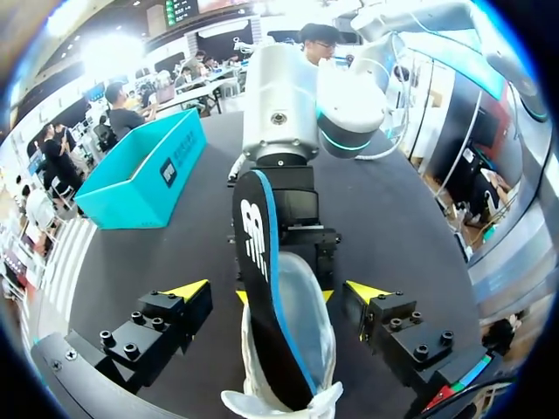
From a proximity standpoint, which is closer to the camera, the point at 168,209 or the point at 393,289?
the point at 393,289

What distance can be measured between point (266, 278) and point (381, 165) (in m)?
0.47

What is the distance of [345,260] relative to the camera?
28.2 centimetres

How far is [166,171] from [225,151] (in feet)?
0.71

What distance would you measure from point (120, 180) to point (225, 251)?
0.51 m

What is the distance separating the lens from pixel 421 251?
0.27m

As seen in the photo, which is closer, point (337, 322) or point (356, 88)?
point (356, 88)

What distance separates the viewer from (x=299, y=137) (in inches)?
7.21

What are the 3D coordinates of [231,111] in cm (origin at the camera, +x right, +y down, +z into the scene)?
(-60.0, -134.2, 209.9)

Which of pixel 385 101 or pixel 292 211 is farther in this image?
pixel 385 101

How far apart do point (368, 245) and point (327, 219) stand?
0.09 meters

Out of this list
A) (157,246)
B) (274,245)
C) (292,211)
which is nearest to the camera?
(274,245)

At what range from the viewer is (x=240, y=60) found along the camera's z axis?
2895 millimetres

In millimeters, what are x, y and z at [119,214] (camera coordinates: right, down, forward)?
(-368, 1, 312)

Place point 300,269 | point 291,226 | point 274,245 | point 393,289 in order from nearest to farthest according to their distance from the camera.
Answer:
point 274,245, point 300,269, point 291,226, point 393,289

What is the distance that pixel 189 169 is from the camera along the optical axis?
18.39 inches

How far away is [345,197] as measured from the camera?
0.37 m

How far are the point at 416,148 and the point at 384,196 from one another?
5.404 feet

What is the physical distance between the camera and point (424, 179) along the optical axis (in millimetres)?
1433

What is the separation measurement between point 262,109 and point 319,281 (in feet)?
0.69

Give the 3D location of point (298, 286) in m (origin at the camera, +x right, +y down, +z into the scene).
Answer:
(0.020, 0.073, 0.174)

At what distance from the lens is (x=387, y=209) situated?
0.34 meters

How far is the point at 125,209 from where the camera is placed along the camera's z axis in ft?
0.98
